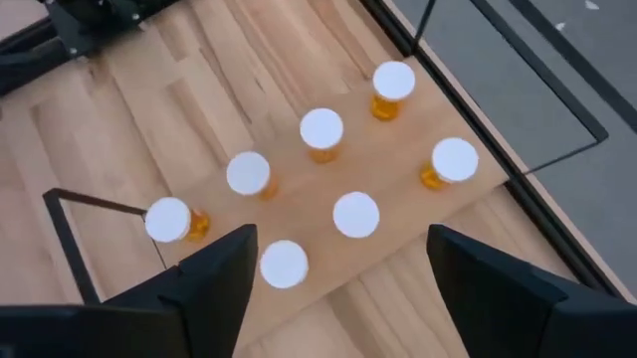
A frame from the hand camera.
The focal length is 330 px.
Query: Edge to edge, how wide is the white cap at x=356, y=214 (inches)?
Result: 1.7
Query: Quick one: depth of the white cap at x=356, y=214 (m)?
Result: 0.317
